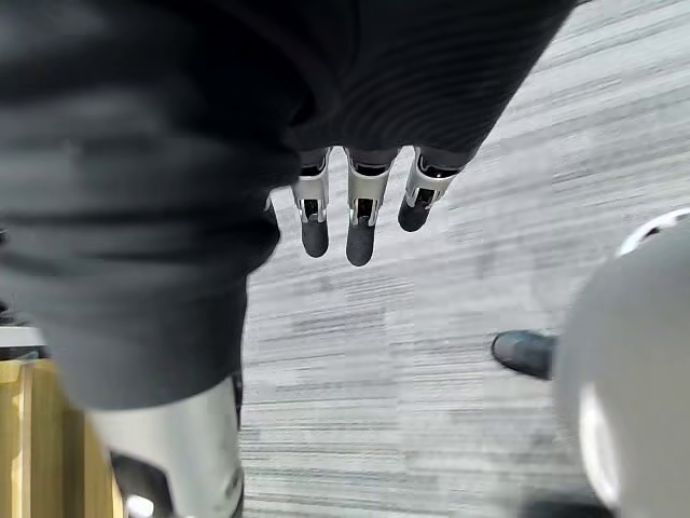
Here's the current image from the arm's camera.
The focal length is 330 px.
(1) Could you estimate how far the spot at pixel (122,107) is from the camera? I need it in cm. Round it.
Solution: Roughly 4 cm.
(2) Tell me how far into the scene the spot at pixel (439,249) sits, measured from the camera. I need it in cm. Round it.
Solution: Roughly 58 cm.
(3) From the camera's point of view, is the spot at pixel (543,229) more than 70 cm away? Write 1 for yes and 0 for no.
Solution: 0
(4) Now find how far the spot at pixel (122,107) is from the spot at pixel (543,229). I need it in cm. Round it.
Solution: Roughly 60 cm.
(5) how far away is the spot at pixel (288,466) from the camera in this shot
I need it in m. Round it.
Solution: Roughly 0.67 m.
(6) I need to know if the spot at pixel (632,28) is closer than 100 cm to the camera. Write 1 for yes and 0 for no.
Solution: 1
